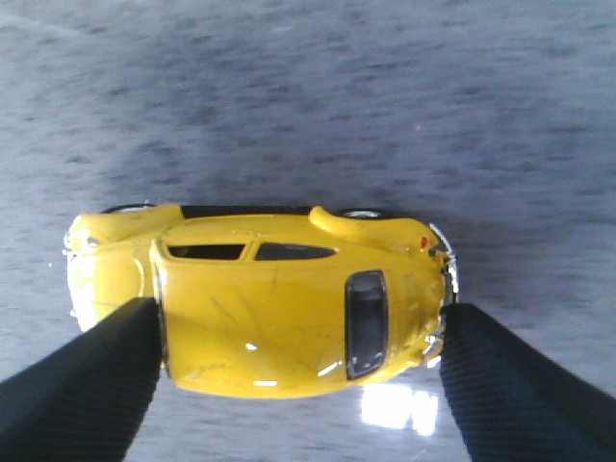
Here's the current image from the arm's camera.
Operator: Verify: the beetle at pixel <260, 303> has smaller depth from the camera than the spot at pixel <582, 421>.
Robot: No
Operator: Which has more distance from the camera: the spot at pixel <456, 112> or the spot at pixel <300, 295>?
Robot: The spot at pixel <456, 112>
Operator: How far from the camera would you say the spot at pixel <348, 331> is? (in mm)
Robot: 103 mm
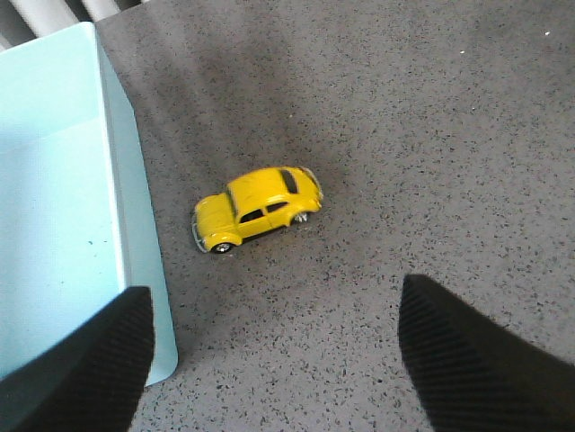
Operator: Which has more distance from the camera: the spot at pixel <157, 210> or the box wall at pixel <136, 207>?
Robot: The spot at pixel <157, 210>
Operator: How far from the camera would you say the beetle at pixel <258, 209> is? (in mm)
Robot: 338 mm
